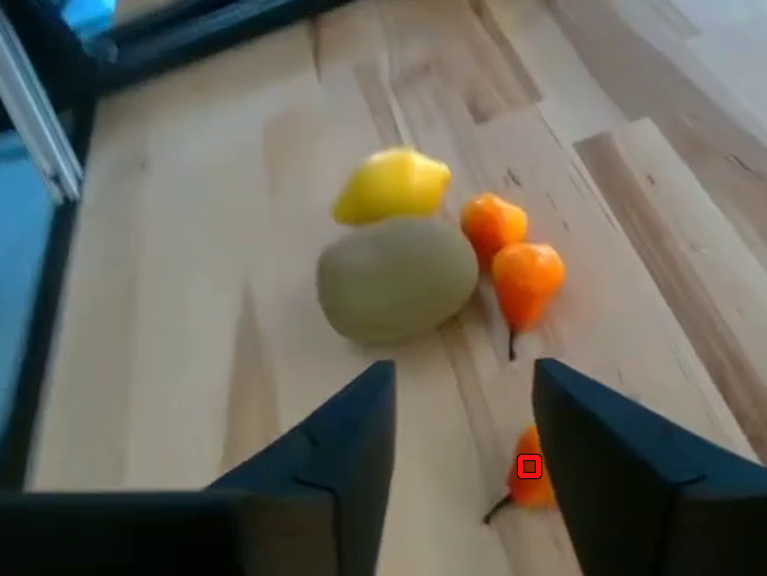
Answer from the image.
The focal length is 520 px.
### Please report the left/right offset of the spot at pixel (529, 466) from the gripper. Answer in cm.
Right 2.7 cm.

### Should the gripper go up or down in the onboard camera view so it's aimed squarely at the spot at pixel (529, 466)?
Down.

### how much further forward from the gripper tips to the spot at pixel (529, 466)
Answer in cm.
Approx. 5.7 cm.

